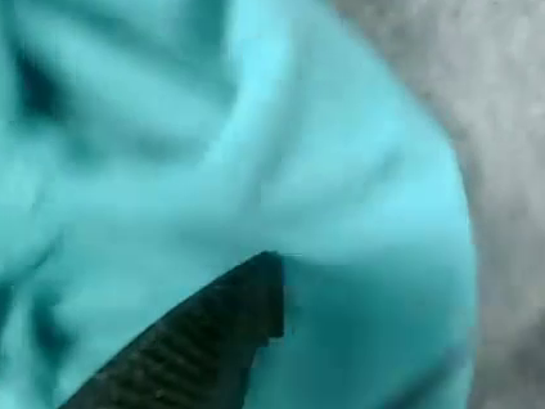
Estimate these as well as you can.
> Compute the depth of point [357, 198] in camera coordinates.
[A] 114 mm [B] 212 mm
A
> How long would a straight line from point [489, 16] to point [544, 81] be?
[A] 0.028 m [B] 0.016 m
B
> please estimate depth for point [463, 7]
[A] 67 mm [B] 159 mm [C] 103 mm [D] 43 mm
C
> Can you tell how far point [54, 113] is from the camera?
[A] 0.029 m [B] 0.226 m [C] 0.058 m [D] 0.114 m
D
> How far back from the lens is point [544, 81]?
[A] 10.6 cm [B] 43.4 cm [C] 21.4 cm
A
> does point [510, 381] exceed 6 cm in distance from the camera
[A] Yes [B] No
A
